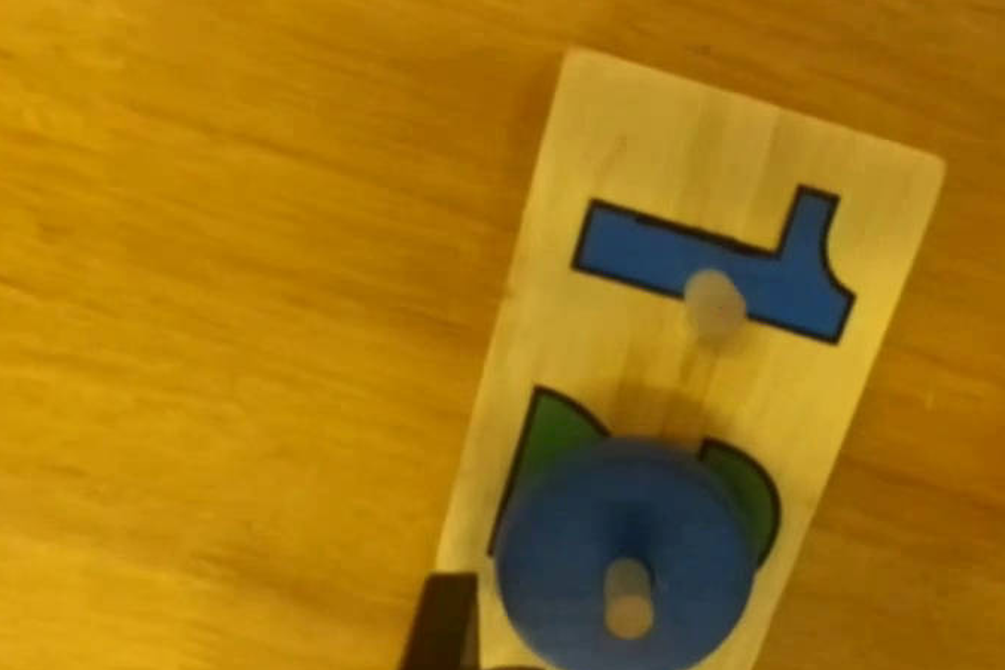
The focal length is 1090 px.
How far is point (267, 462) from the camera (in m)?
0.17
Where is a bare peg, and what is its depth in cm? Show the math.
Pixel: (713, 307)
Opposite edges: (691, 277), (733, 336)
Size in the image = sqrt((733 - 691)^2 + (336 - 277)^2) = 72 px
Actual size ≈ 1.1 cm
Depth = focal length * actual size / size in the image = 1090 * 1.1 / 72 = 16.7 cm
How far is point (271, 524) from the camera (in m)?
0.18
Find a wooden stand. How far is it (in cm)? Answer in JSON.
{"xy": [669, 115], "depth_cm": 15.2}
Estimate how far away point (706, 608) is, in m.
0.16
